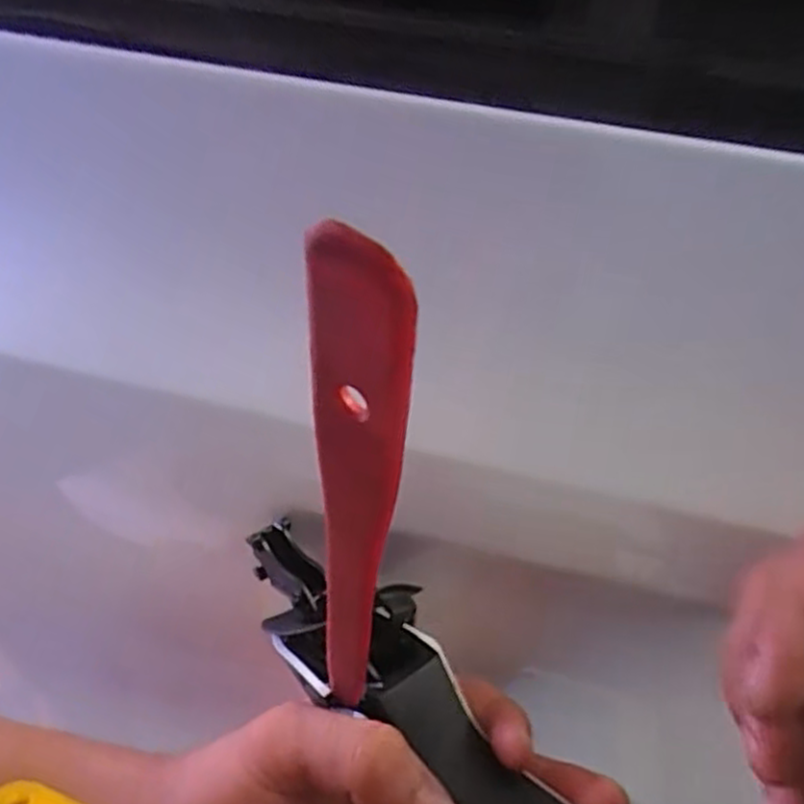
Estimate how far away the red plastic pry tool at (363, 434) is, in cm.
17.0
